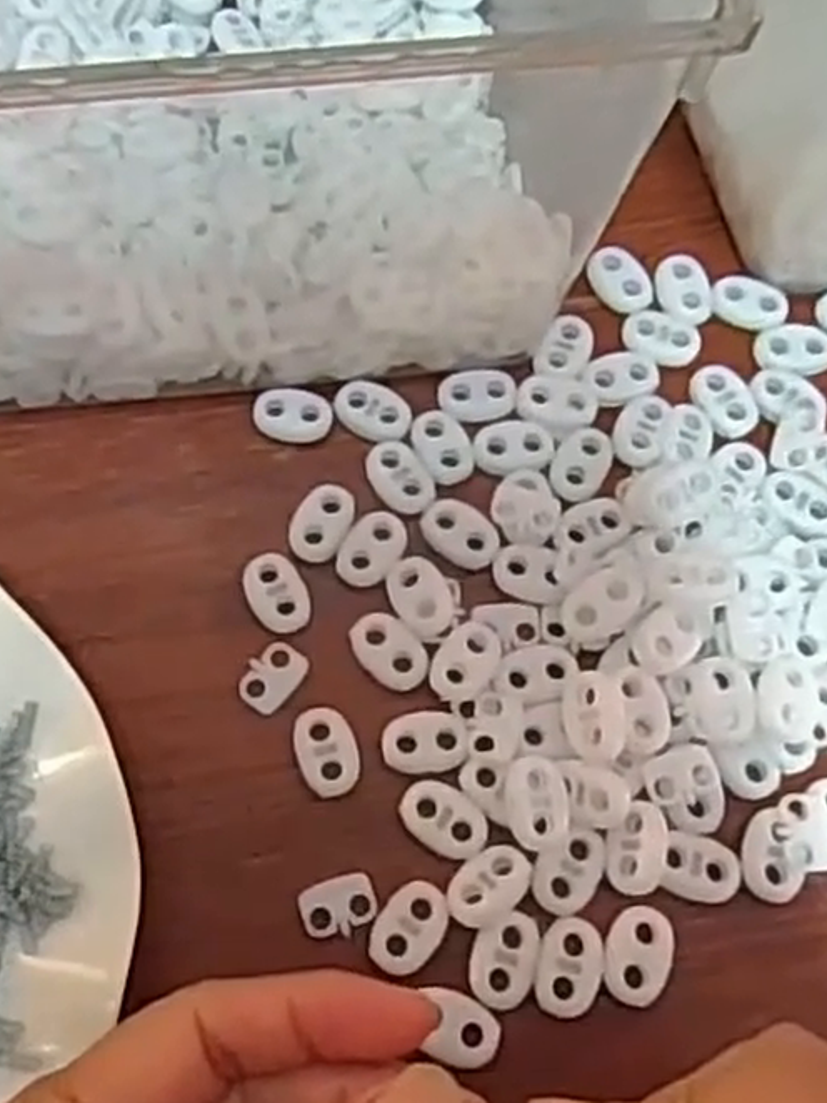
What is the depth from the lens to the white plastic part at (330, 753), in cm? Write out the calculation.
Opposite edges: (325, 707), (325, 799)
Physical size across the line of sight: about 2.4 cm
Size in the image = 799 - 707 = 92 px
Focal length: about 1190 px
Distance from the camera = focal length * physical size / size in the image = 1190 * 2.4 / 92 = 31.0 cm
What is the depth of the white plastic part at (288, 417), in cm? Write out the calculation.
Opposite edges: (251, 415), (333, 415)
Physical size across the line of sight: about 2.4 cm
Size in the image = 333 - 251 = 82 px
Distance from the camera = focal length * physical size / size in the image = 1190 * 2.4 / 82 = 34.8 cm
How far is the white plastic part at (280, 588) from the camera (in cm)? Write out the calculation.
Opposite edges: (277, 552), (277, 634)
Physical size across the line of sight: about 2.2 cm
Size in the image = 634 - 552 = 82 px
Distance from the camera = focal length * physical size / size in the image = 1190 * 2.2 / 82 = 31.9 cm
